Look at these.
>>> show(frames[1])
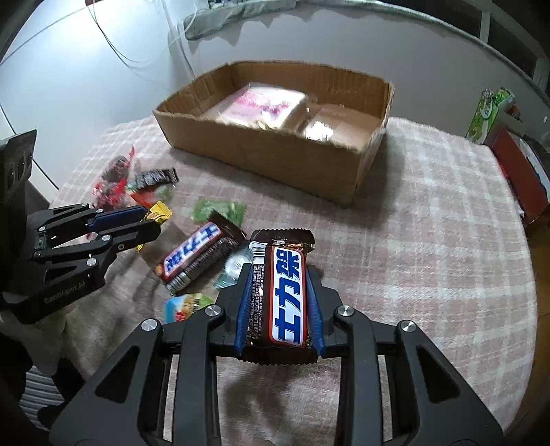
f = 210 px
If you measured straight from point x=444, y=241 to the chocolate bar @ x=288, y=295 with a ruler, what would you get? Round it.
A string stretched from point x=444, y=241 to the chocolate bar @ x=288, y=295 would measure 6 in.
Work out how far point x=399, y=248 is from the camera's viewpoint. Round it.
Point x=399, y=248 is at a depth of 6 in.
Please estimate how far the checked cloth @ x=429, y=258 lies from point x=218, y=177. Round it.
From the checked cloth @ x=429, y=258 to point x=218, y=177 it is 8 in.
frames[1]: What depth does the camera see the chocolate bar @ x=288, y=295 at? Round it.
The camera sees the chocolate bar @ x=288, y=295 at a depth of 4 in.
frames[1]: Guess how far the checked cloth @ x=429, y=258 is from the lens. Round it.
The checked cloth @ x=429, y=258 has a depth from the camera of 5 in.
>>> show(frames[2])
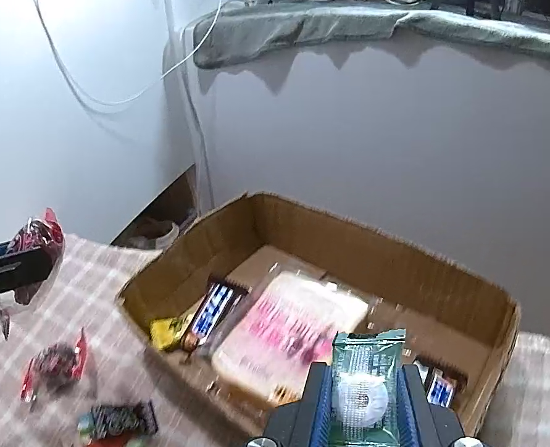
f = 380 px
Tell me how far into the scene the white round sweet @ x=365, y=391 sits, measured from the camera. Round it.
The distance between the lens and the white round sweet @ x=365, y=391 is 4 in.
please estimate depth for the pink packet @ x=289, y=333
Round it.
The pink packet @ x=289, y=333 is at a depth of 10 in.
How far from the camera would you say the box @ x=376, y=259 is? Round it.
In this image, the depth of the box @ x=376, y=259 is roughly 12 in.
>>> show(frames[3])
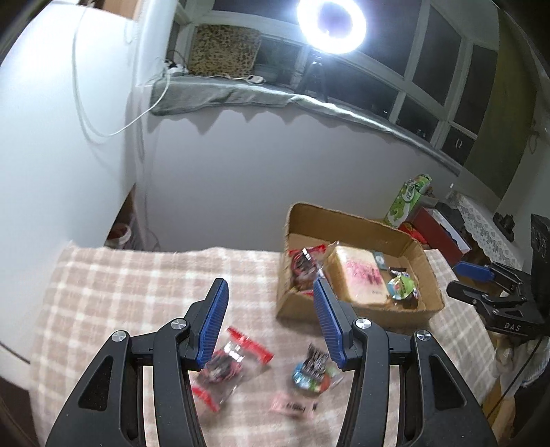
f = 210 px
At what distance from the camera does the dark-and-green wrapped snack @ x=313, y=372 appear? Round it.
From the lens, the dark-and-green wrapped snack @ x=313, y=372 is about 7 in away.
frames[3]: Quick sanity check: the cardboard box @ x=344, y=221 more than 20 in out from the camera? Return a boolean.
false
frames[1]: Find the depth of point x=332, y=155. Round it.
The z-distance from the camera to point x=332, y=155 is 5 in.
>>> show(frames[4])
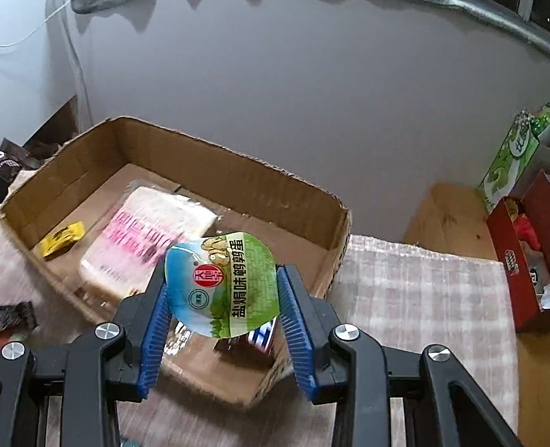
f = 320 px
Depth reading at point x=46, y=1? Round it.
The camera sees point x=46, y=1 at a depth of 17 in.
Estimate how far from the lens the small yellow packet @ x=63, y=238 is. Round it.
The small yellow packet @ x=63, y=238 has a depth from the camera of 10 in.
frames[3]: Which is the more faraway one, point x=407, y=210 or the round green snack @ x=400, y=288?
Comparing the round green snack @ x=400, y=288 and point x=407, y=210, the more distant object is point x=407, y=210.
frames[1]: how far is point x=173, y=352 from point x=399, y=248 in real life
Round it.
distance from point x=399, y=248 to point x=173, y=352 is roughly 6 in
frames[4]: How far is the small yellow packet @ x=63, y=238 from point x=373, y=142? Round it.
The distance of the small yellow packet @ x=63, y=238 from point x=373, y=142 is about 25 in.
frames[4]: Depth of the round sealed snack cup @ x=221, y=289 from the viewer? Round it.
Measured from the camera, the round sealed snack cup @ x=221, y=289 is 4 in away.
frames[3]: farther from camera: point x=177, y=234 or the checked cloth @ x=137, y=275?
Checking point x=177, y=234 against the checked cloth @ x=137, y=275, the farther from the camera turns out to be point x=177, y=234.
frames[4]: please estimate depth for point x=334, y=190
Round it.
As far as I can tell, point x=334, y=190 is 32 in from the camera.
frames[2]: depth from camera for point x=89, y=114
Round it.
From the lens, point x=89, y=114 is about 23 in away.
